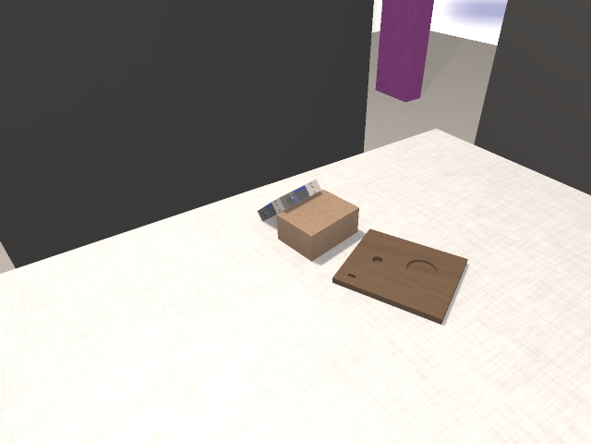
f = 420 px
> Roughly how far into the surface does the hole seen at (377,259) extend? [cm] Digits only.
0.6
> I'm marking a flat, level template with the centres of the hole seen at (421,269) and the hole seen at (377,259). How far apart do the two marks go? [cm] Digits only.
5.3
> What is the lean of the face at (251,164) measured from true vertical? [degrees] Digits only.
0
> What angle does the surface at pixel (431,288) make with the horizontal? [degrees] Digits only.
0
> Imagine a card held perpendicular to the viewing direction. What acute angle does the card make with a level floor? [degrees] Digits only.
54
